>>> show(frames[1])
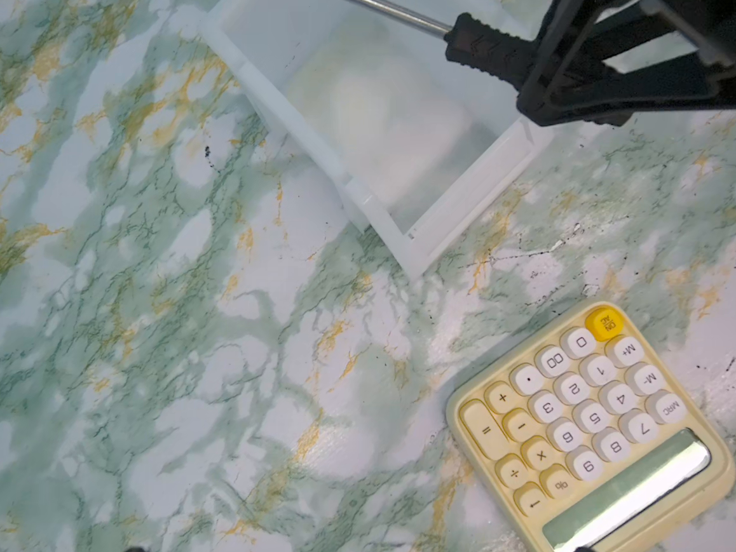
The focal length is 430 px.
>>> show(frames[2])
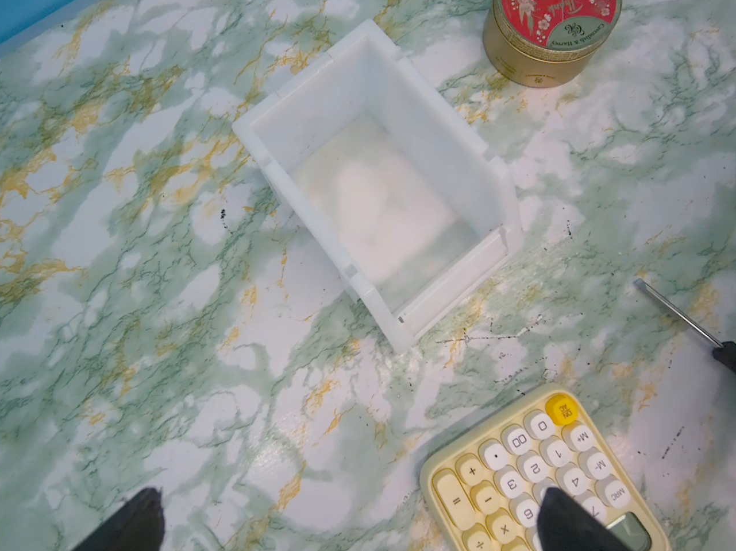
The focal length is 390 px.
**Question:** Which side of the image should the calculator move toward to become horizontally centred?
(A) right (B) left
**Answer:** (B)

